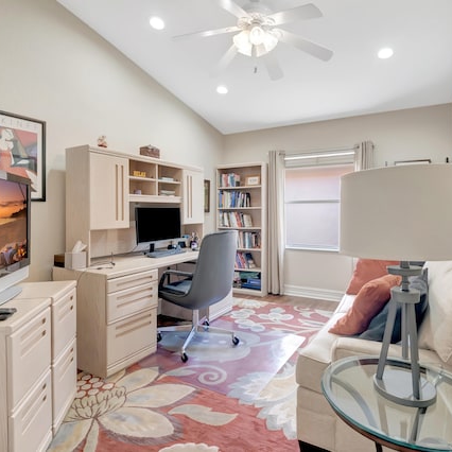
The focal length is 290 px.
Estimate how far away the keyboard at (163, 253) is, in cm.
306.2
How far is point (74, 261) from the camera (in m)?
2.291
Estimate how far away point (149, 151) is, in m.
3.082
